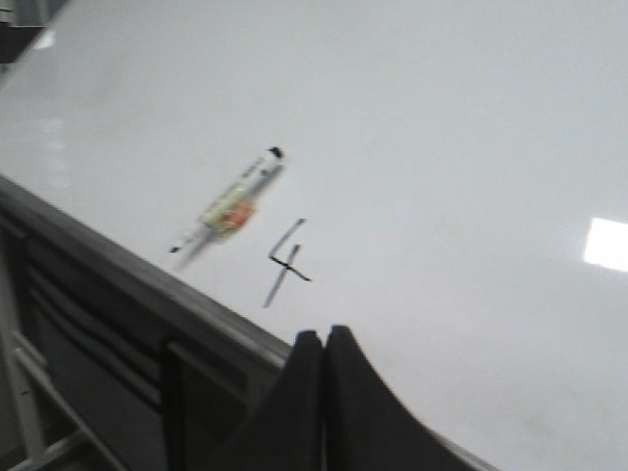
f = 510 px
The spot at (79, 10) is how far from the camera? Somewhere near 869 millimetres.
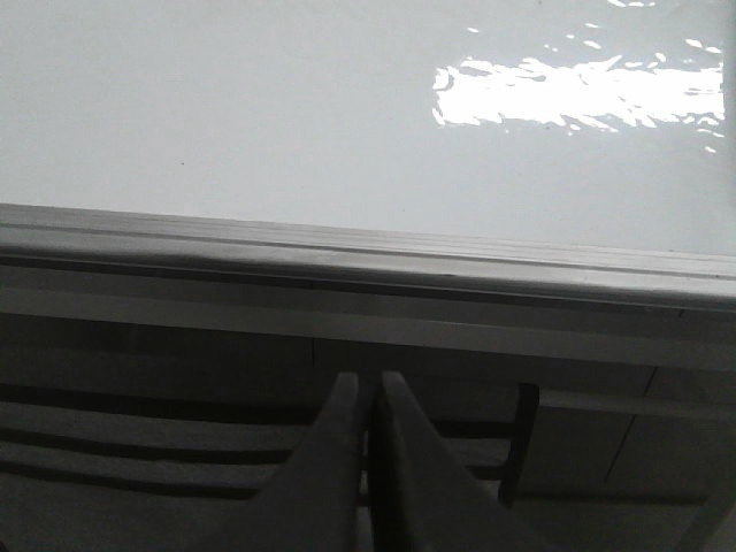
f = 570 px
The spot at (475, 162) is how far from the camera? Somewhere near 244 millimetres.
